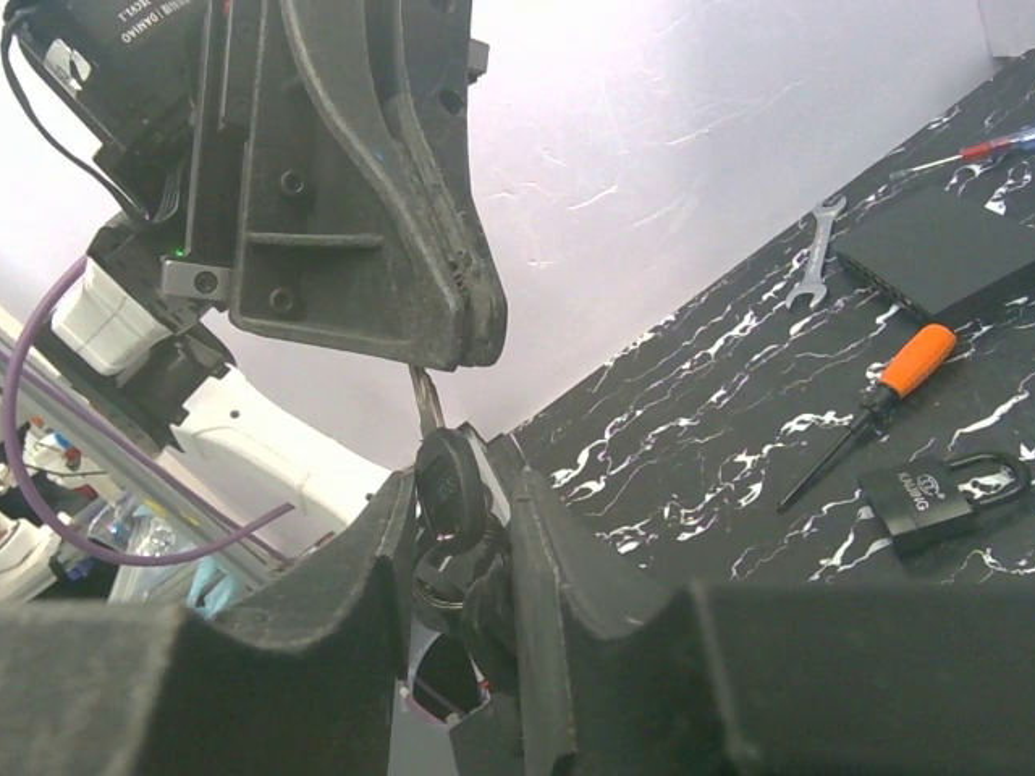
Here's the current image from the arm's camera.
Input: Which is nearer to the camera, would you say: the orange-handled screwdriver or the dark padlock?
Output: The dark padlock is the nearer one.
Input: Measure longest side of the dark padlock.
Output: I make the dark padlock about 0.09m.
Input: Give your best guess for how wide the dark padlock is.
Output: Maybe 0.04m.
